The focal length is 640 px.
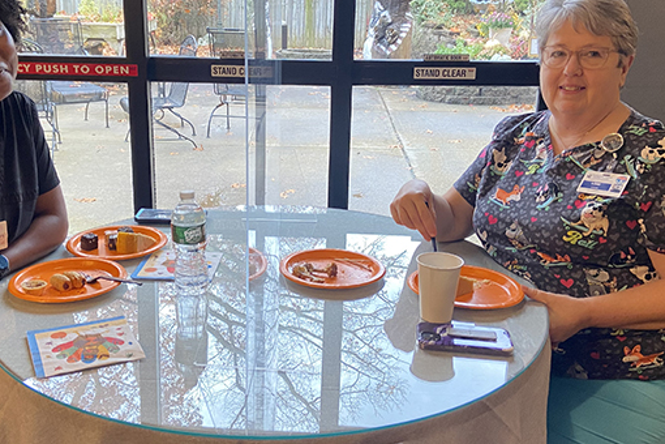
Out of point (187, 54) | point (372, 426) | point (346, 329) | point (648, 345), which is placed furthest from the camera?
point (187, 54)

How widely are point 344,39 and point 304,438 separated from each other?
184cm

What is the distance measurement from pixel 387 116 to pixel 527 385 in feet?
5.45

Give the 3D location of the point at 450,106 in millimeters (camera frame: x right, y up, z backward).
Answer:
(481, 475, -2660)

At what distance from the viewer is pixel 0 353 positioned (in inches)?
43.3

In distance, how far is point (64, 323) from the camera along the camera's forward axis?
1.22 m

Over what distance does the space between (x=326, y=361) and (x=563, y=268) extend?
0.67 metres

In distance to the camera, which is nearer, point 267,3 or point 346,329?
point 346,329

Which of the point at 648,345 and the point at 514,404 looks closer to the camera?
the point at 514,404

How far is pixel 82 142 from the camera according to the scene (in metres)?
2.68

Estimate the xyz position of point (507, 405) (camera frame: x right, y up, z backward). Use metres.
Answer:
(0.28, -0.30, -1.09)

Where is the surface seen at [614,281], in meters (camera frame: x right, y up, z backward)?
(0.62, -0.13, -1.49)

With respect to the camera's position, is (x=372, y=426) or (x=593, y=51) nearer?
(x=372, y=426)

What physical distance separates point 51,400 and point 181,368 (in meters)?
0.21

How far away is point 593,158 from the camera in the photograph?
1494mm

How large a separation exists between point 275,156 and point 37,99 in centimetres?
149

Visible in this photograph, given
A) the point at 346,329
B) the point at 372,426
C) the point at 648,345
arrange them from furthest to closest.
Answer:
the point at 648,345 > the point at 346,329 > the point at 372,426

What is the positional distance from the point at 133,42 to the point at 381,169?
3.78 ft

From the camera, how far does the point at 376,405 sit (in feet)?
3.32

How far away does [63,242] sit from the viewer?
1.66 m

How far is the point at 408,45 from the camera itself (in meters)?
2.55

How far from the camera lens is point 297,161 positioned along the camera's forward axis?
2007mm

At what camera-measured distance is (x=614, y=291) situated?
147cm
